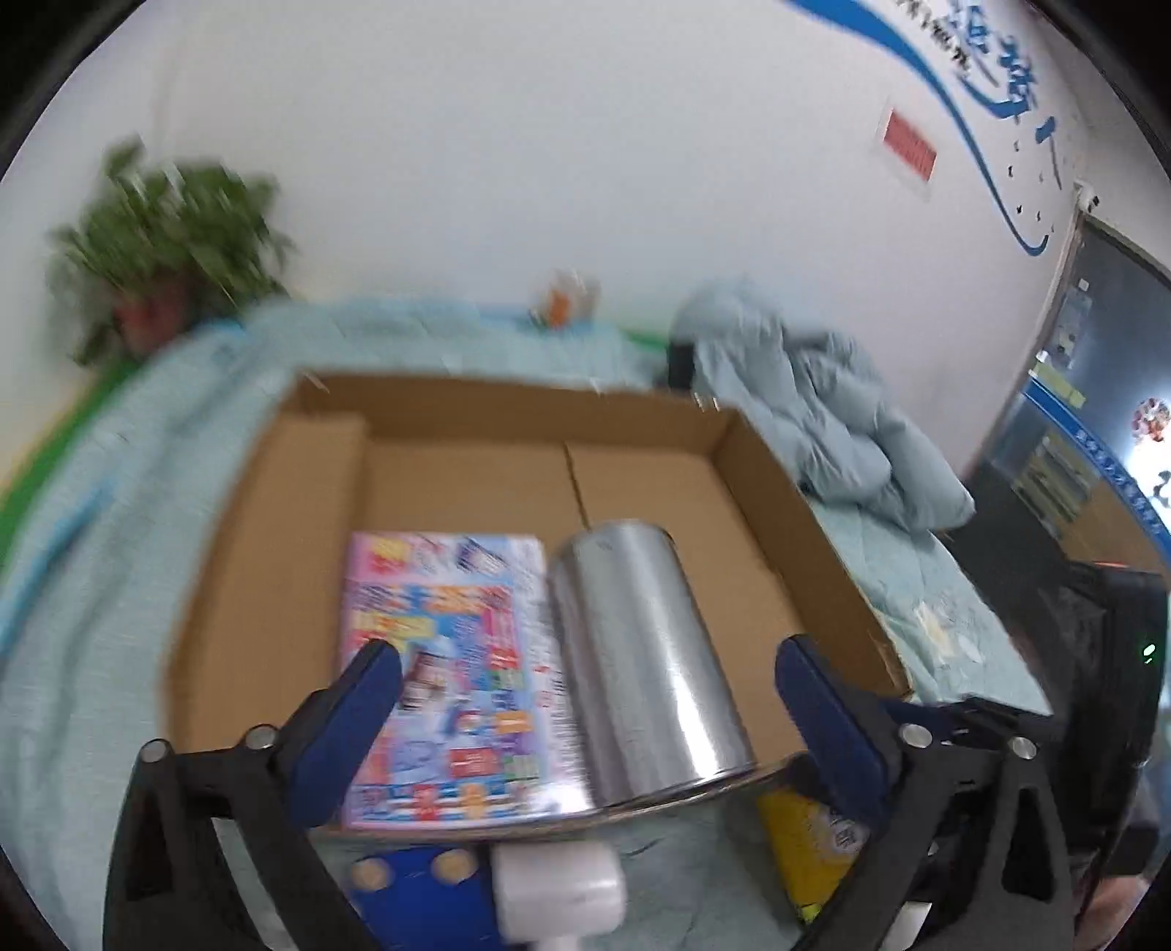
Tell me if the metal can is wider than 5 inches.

nope

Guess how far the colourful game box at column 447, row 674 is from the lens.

The colourful game box at column 447, row 674 is at a depth of 8.8 inches.

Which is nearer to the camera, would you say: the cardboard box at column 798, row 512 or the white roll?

Of the cardboard box at column 798, row 512 and the white roll, the camera is closer to the white roll.

